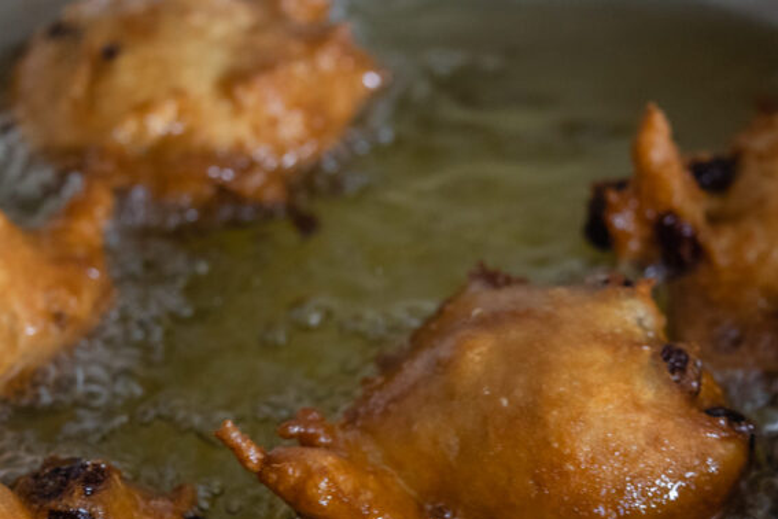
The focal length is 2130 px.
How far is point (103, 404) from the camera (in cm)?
37.8
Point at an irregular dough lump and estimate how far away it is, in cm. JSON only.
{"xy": [517, 434], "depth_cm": 33.2}
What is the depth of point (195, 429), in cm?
37.4
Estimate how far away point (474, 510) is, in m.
0.337
